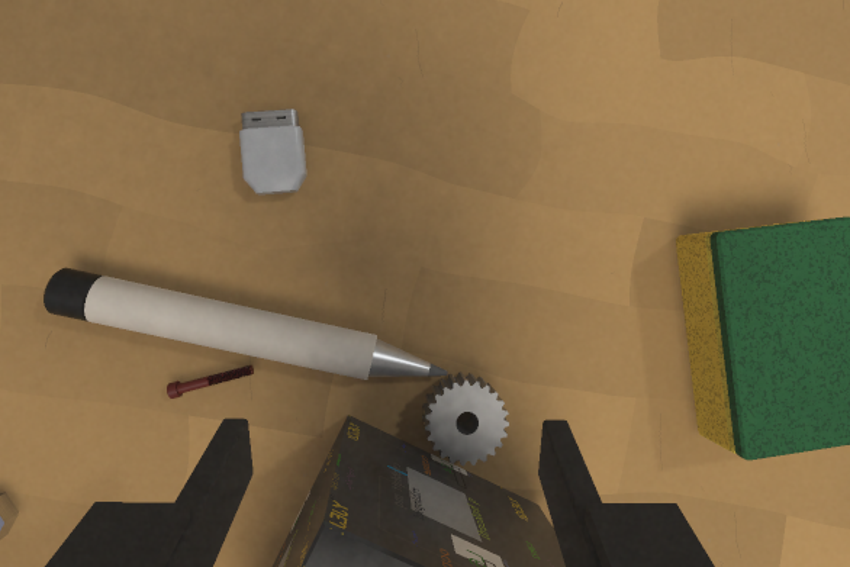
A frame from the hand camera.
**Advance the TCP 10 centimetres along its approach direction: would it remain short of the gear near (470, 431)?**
nope

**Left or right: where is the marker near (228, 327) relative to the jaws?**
left

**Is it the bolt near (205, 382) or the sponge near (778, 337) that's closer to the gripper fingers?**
the bolt

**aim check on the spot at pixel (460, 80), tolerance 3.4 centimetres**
nope

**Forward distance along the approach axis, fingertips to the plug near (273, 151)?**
10 centimetres

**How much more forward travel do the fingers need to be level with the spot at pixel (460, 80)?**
13 centimetres

